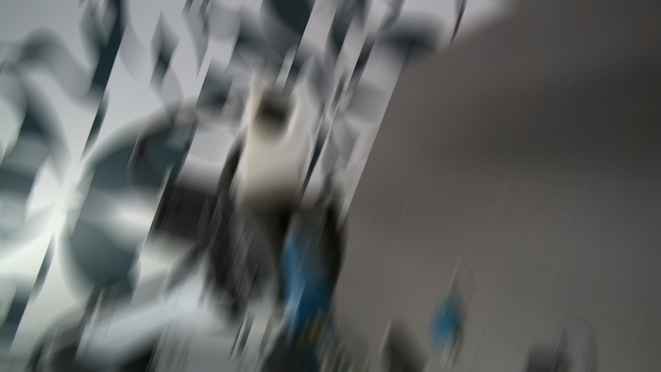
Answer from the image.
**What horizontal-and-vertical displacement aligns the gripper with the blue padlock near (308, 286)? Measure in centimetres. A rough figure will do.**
left by 1 and up by 2

